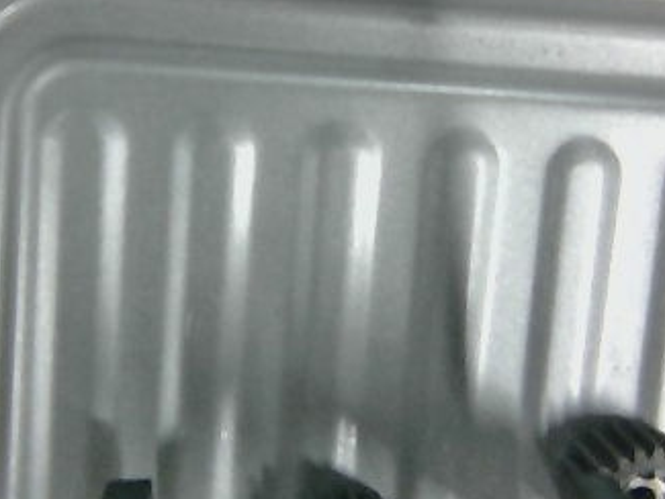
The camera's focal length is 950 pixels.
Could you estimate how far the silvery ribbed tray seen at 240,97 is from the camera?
Roughly 15.0 cm
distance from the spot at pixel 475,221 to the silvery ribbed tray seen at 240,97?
Roughly 4.4 cm
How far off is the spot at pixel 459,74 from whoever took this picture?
Roughly 15.4 cm
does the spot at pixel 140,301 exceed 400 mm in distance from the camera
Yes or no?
No
